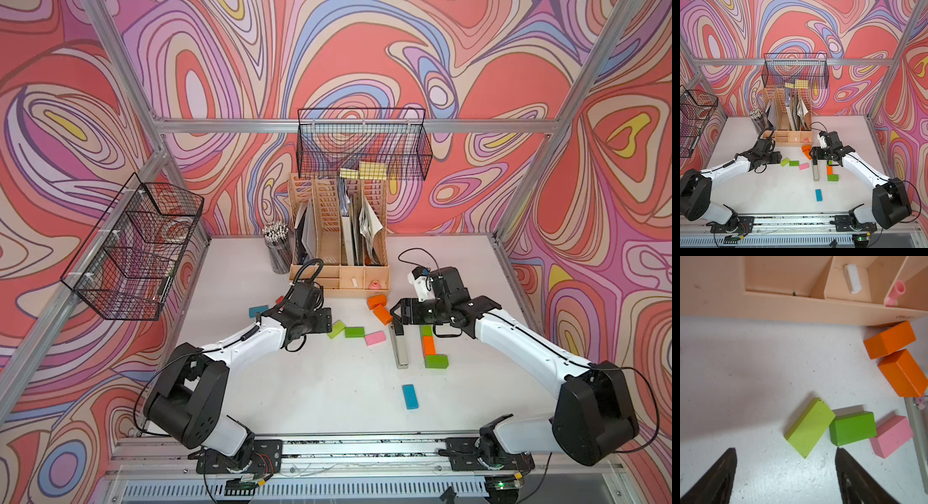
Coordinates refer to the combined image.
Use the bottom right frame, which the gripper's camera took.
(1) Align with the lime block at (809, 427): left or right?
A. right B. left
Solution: A. right
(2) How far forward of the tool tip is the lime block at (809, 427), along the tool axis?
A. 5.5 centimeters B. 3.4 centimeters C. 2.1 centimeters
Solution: A. 5.5 centimeters
